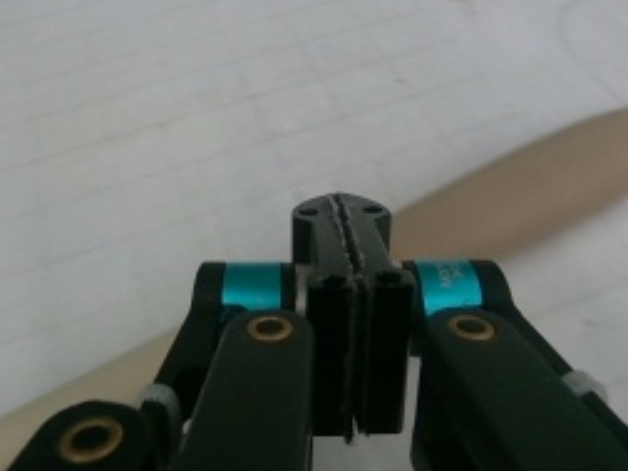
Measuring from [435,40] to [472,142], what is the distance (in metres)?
0.047

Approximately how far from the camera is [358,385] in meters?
0.080

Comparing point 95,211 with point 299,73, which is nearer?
point 95,211

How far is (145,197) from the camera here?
0.146m

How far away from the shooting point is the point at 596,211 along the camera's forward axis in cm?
13.9

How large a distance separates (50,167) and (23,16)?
0.086 meters

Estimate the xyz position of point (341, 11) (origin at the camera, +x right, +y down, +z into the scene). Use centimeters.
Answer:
(0.9, -8.0, 19.1)

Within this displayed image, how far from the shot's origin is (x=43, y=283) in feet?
0.432

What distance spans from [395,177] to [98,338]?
0.086 meters

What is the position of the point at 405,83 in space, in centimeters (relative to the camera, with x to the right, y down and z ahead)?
(2.8, -4.8, 16.9)

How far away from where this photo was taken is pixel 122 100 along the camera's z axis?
16.9cm

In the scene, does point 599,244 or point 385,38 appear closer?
point 599,244

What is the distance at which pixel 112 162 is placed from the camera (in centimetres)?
15.4

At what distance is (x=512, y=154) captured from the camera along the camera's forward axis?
14.6cm

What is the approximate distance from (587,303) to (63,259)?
0.417ft

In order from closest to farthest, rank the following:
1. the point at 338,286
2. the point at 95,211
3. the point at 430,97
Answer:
the point at 338,286, the point at 95,211, the point at 430,97

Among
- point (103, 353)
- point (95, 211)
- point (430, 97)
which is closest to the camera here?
point (103, 353)

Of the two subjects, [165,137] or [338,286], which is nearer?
[338,286]

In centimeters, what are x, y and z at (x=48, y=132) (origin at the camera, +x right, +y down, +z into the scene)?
(-8.3, -3.2, 16.2)

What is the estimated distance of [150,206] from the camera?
0.144 meters

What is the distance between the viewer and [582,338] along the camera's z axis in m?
0.121

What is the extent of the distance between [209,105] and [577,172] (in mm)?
104

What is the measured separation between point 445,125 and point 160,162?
3.28 inches
